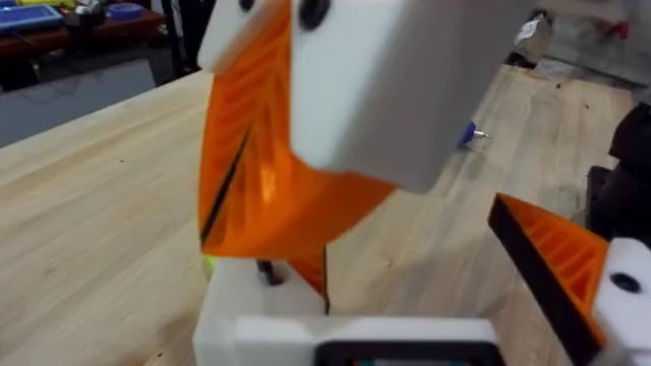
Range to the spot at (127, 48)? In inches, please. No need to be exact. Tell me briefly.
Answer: In camera coordinates, the spot at (127, 48) has a depth of 57 inches.
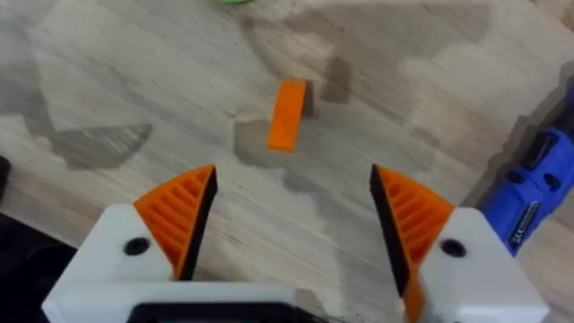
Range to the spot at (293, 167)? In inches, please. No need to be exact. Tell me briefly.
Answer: In camera coordinates, the spot at (293, 167) has a depth of 13 inches.
